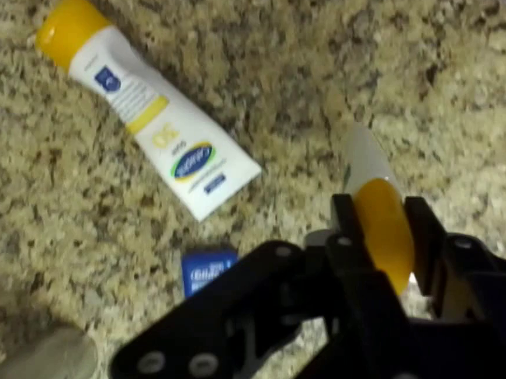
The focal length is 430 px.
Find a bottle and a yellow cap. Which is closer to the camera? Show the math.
Bottle: pixel (205, 168), depth ~ 30.6 cm
Yellow cap: pixel (73, 22), depth ~ 26.8 cm
Compare the depths: 26.8 < 30.6
Closer: yellow cap
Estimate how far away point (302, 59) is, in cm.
30.5
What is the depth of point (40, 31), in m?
0.27
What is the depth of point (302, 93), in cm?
30.7
